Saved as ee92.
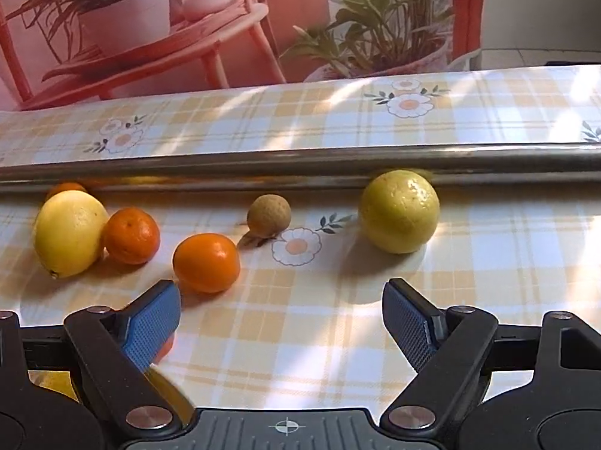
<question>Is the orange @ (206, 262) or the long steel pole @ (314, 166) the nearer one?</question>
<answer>The orange</answer>
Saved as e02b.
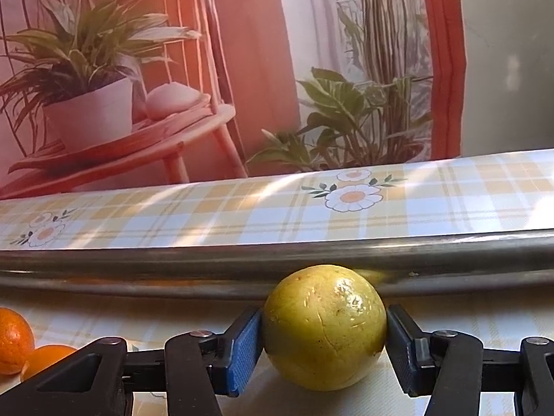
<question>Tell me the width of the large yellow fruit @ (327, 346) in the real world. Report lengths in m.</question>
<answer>0.040 m</answer>
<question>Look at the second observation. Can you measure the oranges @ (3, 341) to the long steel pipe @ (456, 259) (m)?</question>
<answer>0.233 m</answer>
